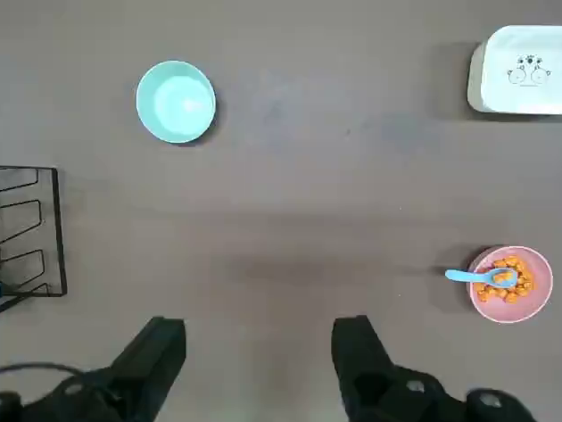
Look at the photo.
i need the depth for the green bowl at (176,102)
around 559mm

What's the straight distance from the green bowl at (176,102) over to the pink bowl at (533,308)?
around 685mm

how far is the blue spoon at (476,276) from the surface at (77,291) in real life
around 690mm

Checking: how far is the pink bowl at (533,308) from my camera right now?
around 570mm

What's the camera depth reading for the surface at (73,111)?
around 563mm

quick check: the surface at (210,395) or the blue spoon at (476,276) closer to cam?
the blue spoon at (476,276)

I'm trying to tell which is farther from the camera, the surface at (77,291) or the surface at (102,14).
the surface at (77,291)

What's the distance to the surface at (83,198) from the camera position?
around 588mm

